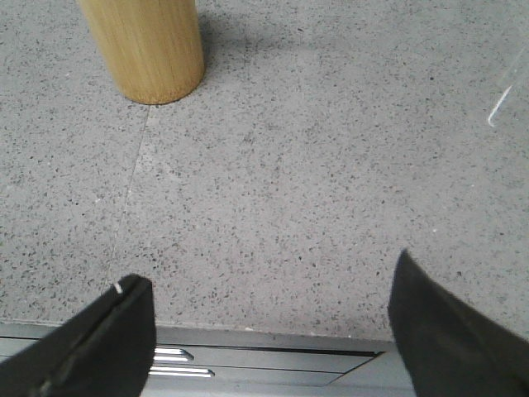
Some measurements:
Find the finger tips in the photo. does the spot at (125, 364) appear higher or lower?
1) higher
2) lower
2) lower
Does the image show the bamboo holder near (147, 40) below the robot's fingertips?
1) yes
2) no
2) no
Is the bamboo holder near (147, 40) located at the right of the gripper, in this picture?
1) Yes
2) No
2) No
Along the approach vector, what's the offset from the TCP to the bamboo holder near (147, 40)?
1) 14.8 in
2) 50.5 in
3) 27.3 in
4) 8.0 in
4) 8.0 in
